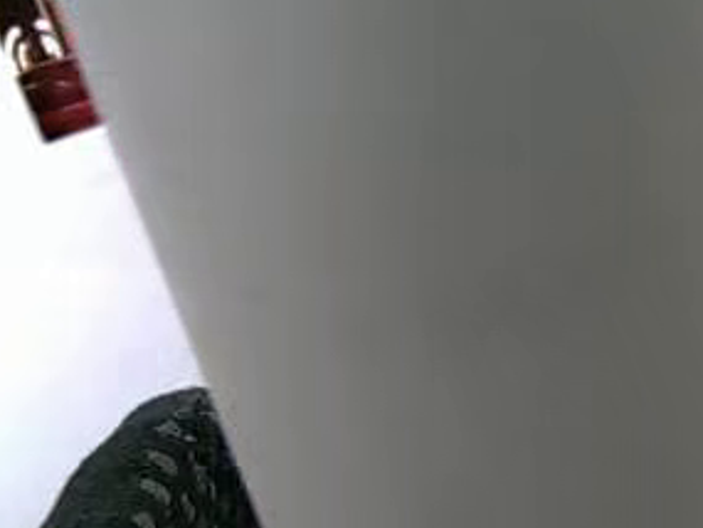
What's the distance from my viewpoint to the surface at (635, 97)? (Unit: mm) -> 47 millimetres
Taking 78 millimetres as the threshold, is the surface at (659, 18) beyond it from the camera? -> no
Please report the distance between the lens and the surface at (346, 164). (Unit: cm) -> 5.1 centimetres
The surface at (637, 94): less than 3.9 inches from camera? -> yes
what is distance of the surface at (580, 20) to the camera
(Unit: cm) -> 4.6 centimetres
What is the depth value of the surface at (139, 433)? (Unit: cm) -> 8.2 centimetres
